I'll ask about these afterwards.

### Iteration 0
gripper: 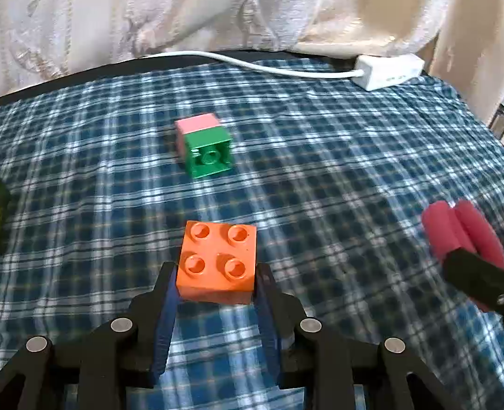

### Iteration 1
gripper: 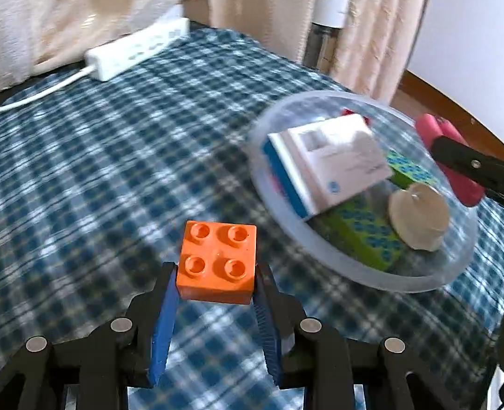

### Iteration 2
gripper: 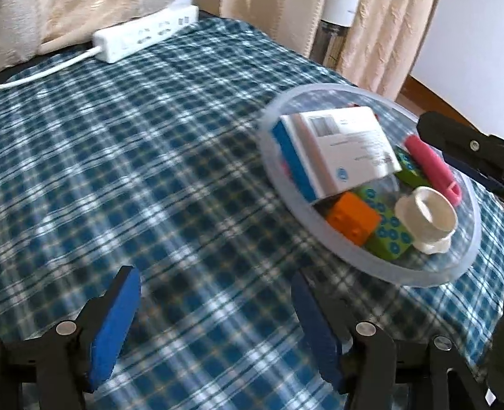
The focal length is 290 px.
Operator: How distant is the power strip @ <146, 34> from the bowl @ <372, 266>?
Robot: ~39.3cm
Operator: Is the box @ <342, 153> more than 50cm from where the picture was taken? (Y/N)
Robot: N
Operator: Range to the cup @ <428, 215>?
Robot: ~20.4cm
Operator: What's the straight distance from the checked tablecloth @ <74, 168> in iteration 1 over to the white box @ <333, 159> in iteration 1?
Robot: ~22.4cm
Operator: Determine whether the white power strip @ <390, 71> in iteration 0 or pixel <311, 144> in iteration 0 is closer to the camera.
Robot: pixel <311, 144> in iteration 0
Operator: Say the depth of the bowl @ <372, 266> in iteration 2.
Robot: ~15.9cm
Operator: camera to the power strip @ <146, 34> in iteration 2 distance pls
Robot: ~33.3cm
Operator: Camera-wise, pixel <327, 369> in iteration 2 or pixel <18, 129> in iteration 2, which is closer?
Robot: pixel <327, 369> in iteration 2
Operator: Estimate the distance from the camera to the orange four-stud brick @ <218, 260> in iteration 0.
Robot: ~11.5cm
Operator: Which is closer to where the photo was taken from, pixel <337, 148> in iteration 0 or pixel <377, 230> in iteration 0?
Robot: pixel <377, 230> in iteration 0
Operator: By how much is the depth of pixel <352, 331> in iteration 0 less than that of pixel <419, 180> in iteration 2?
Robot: 9.3cm
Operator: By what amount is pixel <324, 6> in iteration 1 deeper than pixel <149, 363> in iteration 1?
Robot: ~42.9cm
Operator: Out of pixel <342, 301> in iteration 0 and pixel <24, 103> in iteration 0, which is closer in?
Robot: pixel <342, 301> in iteration 0
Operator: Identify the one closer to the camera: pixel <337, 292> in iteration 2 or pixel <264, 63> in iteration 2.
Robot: pixel <337, 292> in iteration 2
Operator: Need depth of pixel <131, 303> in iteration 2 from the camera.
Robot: ~10.0cm
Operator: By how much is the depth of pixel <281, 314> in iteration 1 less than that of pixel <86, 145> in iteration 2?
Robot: 13.3cm
